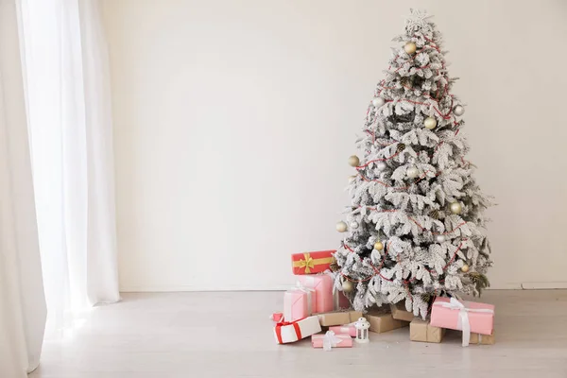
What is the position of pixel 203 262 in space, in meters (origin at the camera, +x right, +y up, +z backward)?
(-0.56, -0.51, -3.88)

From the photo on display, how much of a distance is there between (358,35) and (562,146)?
60.8 inches

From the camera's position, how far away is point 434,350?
105 inches

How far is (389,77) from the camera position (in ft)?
9.76

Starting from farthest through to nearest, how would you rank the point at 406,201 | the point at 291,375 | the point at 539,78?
the point at 539,78, the point at 406,201, the point at 291,375

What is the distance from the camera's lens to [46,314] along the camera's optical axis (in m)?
2.57

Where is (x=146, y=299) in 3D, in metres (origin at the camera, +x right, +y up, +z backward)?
(-0.90, -0.73, -3.69)

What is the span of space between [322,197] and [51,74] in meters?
1.85

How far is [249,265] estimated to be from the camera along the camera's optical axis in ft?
12.7

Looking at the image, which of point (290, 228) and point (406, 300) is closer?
point (406, 300)

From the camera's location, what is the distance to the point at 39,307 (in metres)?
2.52

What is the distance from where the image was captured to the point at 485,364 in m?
2.48

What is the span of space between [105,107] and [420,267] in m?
2.26

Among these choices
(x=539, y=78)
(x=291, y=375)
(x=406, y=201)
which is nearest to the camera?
(x=291, y=375)

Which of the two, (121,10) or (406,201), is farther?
(121,10)

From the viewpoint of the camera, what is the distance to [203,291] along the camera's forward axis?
3.86 meters

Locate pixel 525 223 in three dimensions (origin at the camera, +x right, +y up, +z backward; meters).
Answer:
(1.63, -0.23, -3.74)

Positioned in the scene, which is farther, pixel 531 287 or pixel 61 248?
pixel 531 287

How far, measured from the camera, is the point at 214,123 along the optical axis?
3828mm

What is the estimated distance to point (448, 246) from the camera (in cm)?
282

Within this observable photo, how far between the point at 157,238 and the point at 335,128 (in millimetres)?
1457

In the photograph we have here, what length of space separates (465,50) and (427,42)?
91 cm

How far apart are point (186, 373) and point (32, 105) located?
1.51 metres
